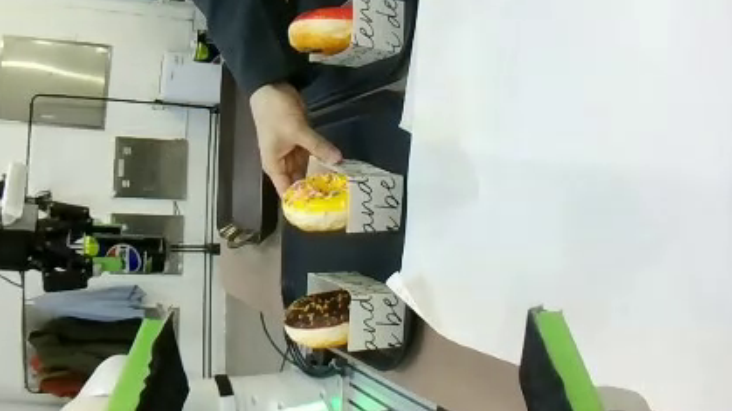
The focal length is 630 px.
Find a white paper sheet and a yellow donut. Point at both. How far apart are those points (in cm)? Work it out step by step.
White paper sheet: pixel (605, 114), depth ~ 34.6 cm
Yellow donut: pixel (315, 205), depth ~ 57.7 cm
Offset across the image ~ 19.0 cm
Depth offset = 57.7 - 34.6 = 23.1 cm
Distance = sqrt(offset across the image**2 + depth offset**2) = sqrt(19.0**2 + 23.1**2) = 29.9 cm
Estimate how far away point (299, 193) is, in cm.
59.6
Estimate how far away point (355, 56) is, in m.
0.617
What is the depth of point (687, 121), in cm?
29.2
